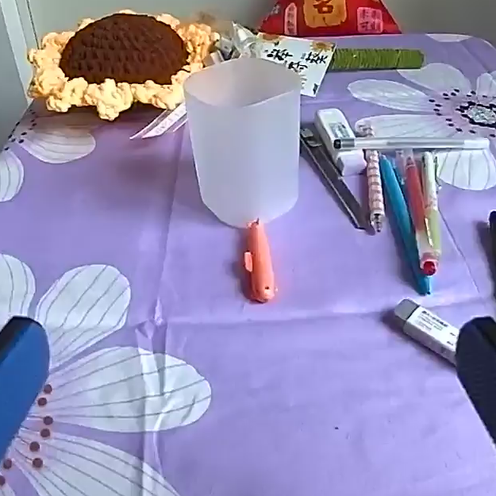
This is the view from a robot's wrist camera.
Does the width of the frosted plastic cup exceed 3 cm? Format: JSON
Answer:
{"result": true}
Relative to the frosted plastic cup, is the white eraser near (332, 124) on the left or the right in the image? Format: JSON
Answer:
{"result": "right"}
